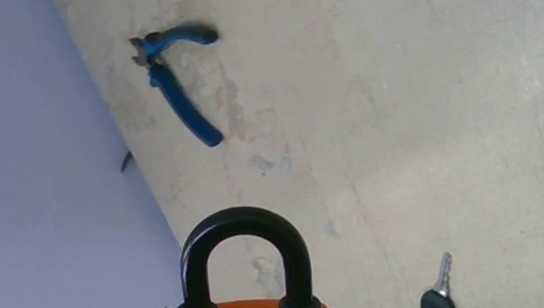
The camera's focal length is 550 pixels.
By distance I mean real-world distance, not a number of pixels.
Pixel (104, 302) lies at a distance from pixel (74, 124) of about 9.9 inches.
From the lens, pixel (104, 302) is about 27.9 inches away.
The straight-line distance between pixel (326, 71) and pixel (486, 200) is 5.6 inches.
